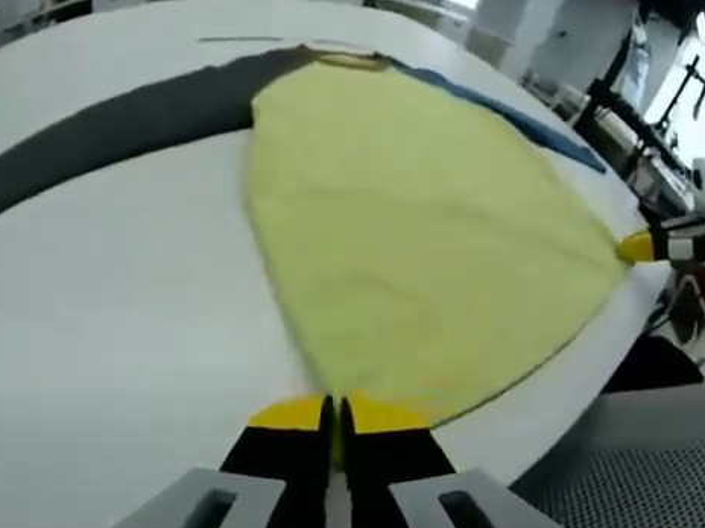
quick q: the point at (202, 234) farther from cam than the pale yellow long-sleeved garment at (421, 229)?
No
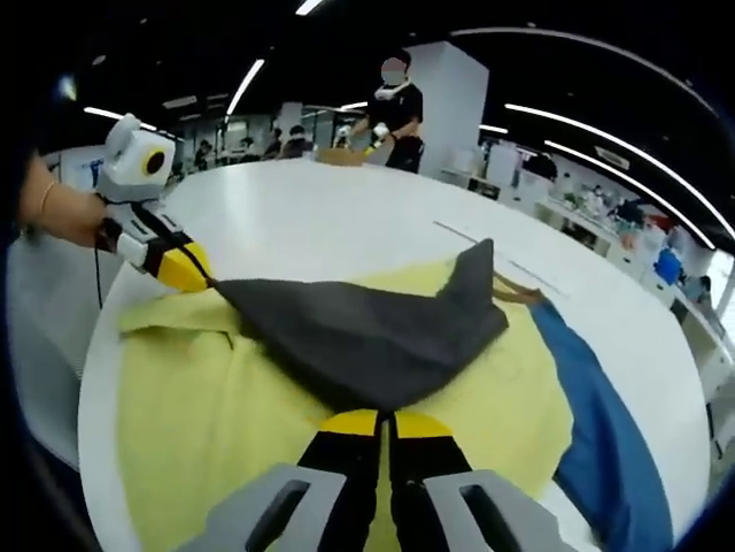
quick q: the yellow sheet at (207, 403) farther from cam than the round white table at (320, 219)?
No
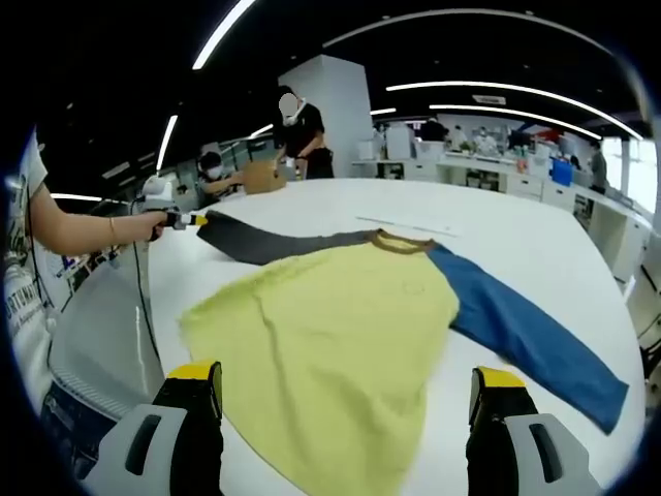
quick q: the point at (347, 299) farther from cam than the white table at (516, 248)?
No
